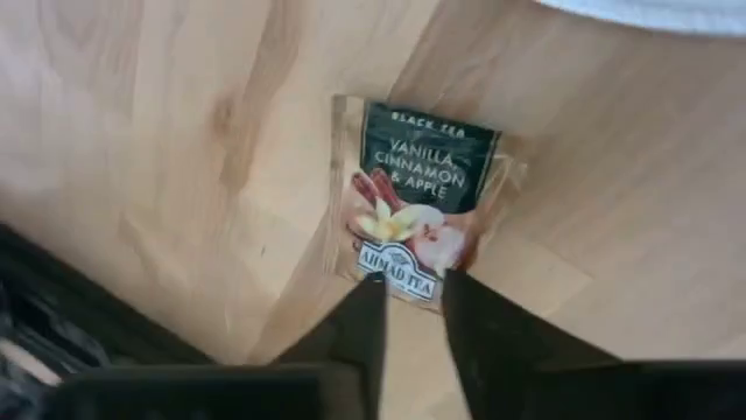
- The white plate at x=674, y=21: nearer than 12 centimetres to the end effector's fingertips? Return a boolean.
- true
